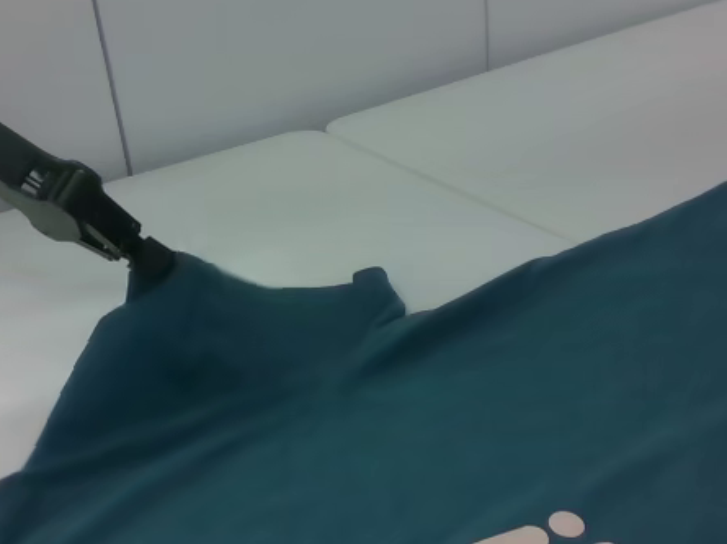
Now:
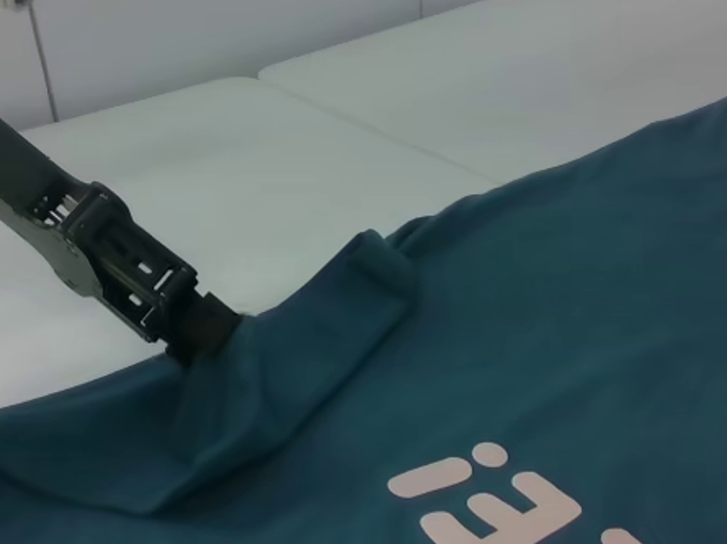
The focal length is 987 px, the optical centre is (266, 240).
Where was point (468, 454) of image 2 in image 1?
[544, 523]
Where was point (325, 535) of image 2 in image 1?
out of view
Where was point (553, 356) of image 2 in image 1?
[628, 423]
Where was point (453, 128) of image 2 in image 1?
[522, 184]
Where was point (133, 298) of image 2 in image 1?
moved
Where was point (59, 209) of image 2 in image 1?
moved
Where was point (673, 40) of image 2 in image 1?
out of view
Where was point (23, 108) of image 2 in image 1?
[99, 162]
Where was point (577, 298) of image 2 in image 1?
[652, 362]
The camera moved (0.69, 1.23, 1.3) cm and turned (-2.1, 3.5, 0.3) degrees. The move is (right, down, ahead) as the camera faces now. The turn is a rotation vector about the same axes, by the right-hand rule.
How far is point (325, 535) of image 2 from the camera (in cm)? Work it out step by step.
Match in image 1: out of view, so can't triangulate
Estimated depth ≈ 37.0 cm
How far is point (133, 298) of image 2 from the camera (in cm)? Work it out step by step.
Match in image 1: it moved, so can't triangulate
Estimated depth ≈ 43.6 cm
